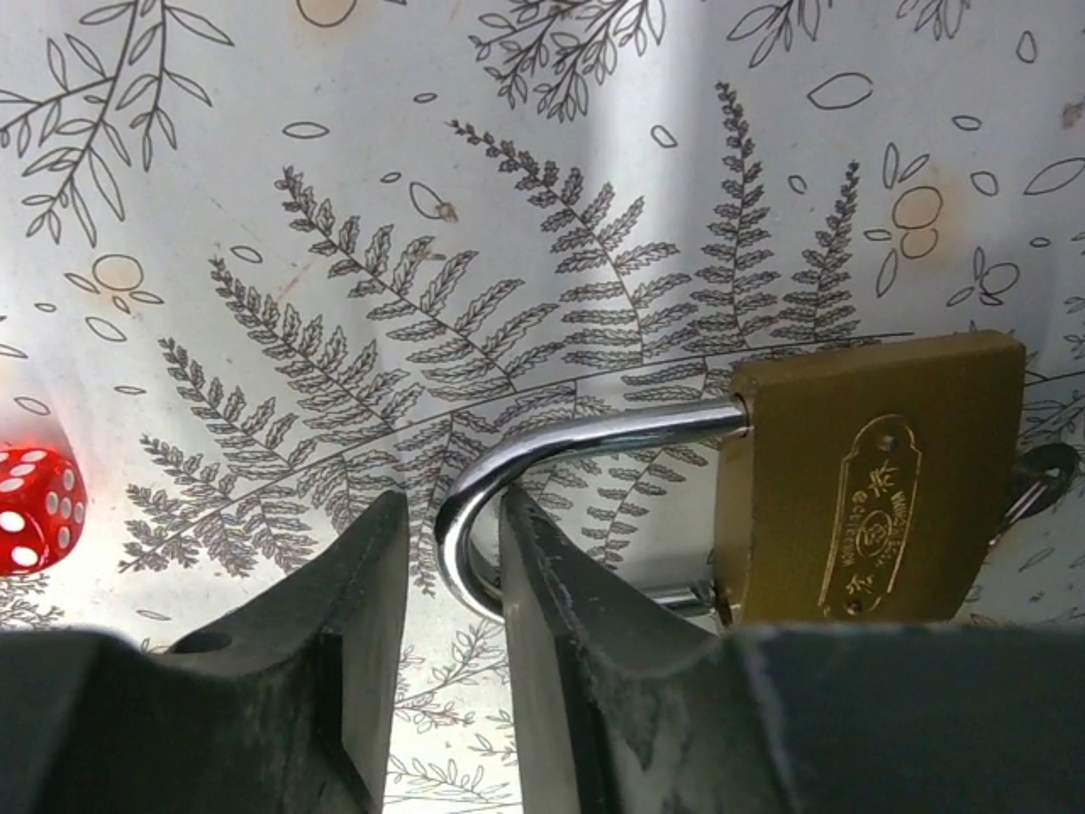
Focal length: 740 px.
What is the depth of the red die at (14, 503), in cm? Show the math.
Actual size ≈ 2.2 cm
Edges: (14, 450), (14, 574)
Size in the image = 574 − 450 = 124 px
Distance from the camera = focal length × actual size / size in the image = 740 × 2.2 / 124 = 13.1 cm
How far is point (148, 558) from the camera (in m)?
0.152
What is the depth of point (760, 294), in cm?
13.4
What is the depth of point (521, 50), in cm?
11.2
